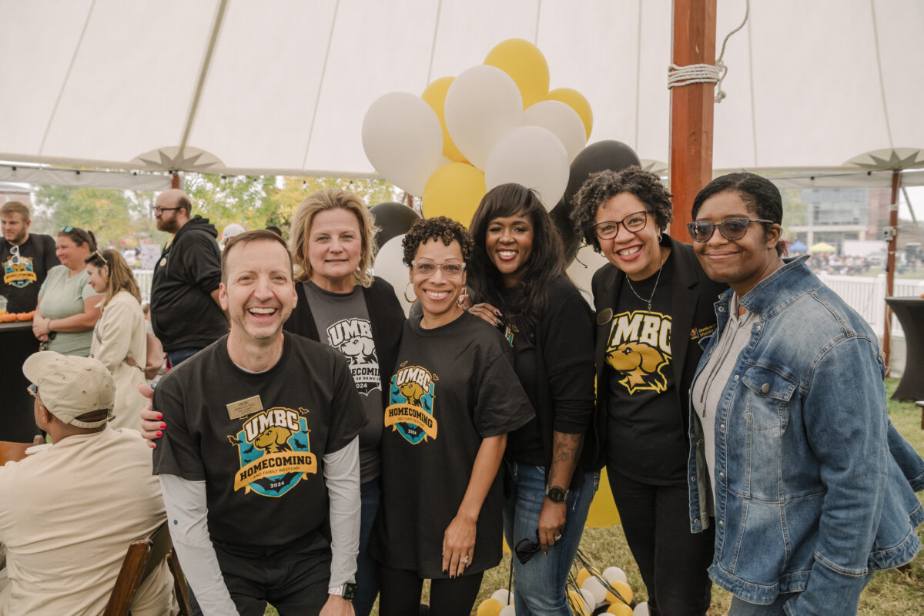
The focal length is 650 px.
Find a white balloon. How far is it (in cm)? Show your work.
Position in the image: (403, 139)
Opposite edges: (389, 92), (419, 195)
Size in pixels = √((419 − 389)² + (195 − 92)²) = 107 px
True size ≈ 33.8 cm
Distance from the camera = focal length × true size ÷ size in pixels = 650 × 33.8 ÷ 107 = 205.3 cm
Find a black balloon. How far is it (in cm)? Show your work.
Position in the image: (597, 162)
Opposite edges: (564, 189), (629, 147)
Size in pixels = √((629 − 564)² + (189 − 147)²) = 77 px
True size ≈ 23.4 cm
Distance from the camera = focal length × true size ÷ size in pixels = 650 × 23.4 ÷ 77 = 197.5 cm
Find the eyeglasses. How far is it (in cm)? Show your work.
Position in the image: (724, 227)
Opposite edges: (689, 232), (773, 222)
Size in pixels = √((773 − 689)² + (232 − 222)²) = 85 px
True size ≈ 13.5 cm
Distance from the camera = focal length × true size ÷ size in pixels = 650 × 13.5 ÷ 85 = 103.2 cm
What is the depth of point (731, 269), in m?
1.051
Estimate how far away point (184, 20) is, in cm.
301.2
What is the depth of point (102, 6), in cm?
288.1
